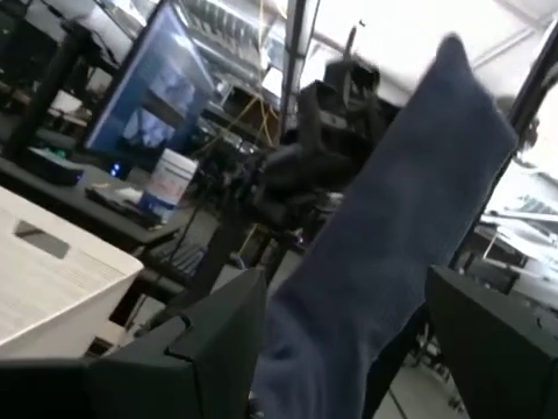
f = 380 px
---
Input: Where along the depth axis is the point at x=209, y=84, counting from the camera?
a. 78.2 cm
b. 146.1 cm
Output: b
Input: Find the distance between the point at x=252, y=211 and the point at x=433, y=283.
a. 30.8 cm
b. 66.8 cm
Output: a
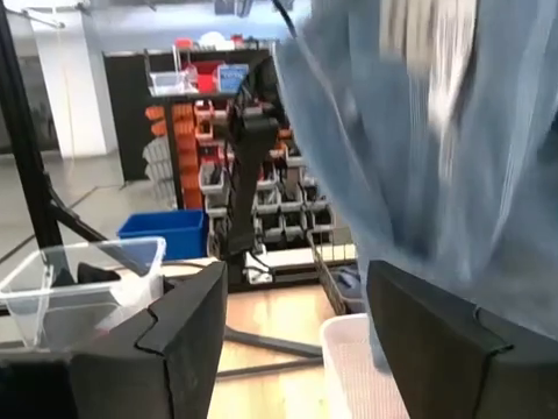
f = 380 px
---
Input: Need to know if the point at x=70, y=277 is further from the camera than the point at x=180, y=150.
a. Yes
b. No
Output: b
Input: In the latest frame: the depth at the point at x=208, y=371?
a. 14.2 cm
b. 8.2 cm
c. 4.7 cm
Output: b
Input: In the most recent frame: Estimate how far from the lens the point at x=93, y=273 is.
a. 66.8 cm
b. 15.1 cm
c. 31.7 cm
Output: a
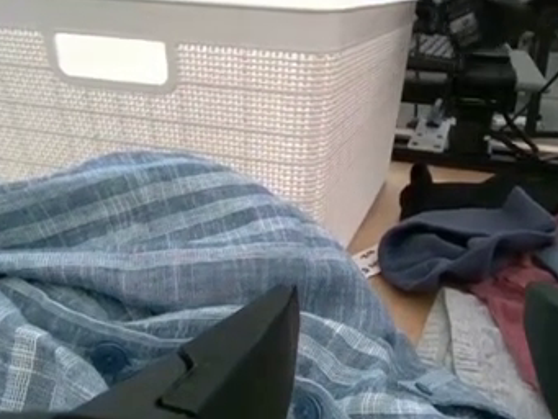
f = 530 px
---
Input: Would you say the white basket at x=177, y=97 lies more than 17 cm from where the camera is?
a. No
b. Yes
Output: b
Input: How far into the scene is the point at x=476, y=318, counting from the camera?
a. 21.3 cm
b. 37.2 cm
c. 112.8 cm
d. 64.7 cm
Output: b
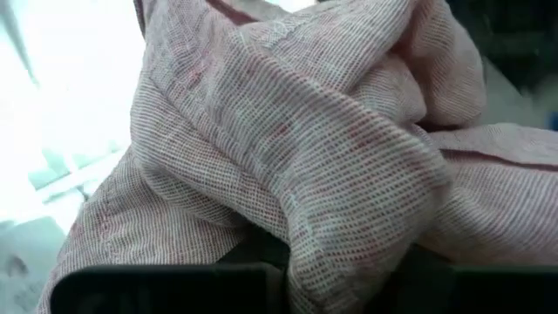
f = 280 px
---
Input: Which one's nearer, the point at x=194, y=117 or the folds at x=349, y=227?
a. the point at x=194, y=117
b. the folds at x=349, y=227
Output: b
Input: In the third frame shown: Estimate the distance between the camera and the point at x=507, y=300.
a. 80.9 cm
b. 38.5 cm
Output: b
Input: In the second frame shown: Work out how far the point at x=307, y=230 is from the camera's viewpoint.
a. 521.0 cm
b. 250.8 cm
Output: b
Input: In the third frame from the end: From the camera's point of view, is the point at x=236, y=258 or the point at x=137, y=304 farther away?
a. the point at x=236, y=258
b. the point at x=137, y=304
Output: a
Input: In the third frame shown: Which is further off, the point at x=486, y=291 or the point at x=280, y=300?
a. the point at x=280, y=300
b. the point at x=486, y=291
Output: b
